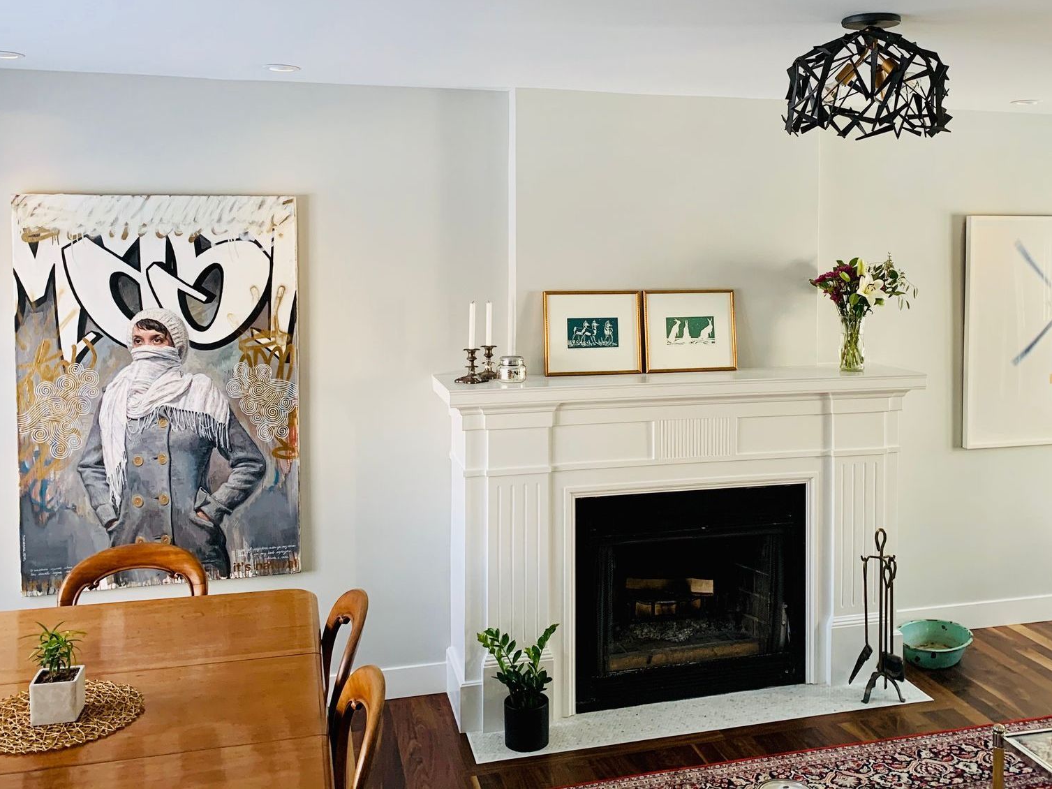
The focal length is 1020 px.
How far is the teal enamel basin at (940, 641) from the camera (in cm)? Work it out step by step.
Edge pixels: (903, 642), (972, 642)
True size ≈ 30.0 cm
Apparent size = 972 − 903 = 69 px
Distance = focal length × true size ÷ apparent size = 1020 × 30.0 ÷ 69 = 443.5 cm
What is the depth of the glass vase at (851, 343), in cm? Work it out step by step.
Edge pixels: (852, 314), (851, 372)
True size ≈ 22.6 cm
Apparent size = √((852 − 851)² + (372 − 314)²) = 58 px
Distance = focal length × true size ÷ apparent size = 1020 × 22.6 ÷ 58 = 397.4 cm
